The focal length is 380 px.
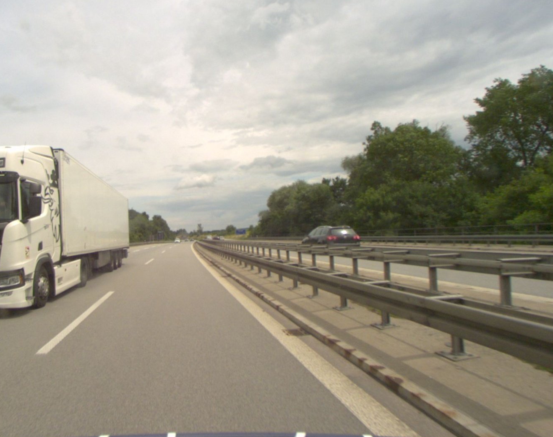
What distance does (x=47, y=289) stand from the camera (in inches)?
304

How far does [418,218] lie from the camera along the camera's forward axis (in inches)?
2179

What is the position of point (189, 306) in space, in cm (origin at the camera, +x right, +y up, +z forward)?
(-210, -209, 877)

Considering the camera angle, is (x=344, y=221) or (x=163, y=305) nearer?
(x=163, y=305)

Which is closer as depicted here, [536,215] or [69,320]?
[69,320]

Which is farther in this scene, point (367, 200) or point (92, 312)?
point (367, 200)

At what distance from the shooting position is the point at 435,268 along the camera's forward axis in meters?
6.82

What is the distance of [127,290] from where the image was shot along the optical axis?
11.3m

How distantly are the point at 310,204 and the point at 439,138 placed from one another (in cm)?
2517

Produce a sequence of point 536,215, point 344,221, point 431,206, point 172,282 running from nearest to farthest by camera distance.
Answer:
point 172,282 → point 536,215 → point 431,206 → point 344,221

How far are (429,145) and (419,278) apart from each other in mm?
55516

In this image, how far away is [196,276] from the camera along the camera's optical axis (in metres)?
14.6

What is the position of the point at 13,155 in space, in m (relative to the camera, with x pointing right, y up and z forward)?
(-5.93, 1.48, 7.54)

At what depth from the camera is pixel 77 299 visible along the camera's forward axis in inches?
372

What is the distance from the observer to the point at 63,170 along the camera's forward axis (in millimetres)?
9235

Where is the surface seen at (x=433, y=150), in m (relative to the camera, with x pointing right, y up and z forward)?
(20.19, 9.13, 61.54)

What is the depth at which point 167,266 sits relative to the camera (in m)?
20.1

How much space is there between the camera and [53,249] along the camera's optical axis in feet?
27.4

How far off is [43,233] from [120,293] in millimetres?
3494

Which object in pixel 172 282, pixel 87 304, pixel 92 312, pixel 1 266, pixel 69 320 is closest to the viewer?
pixel 1 266

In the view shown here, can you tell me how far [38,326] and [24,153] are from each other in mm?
4043

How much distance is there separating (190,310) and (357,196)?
207ft

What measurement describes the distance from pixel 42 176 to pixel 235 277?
7.46 metres
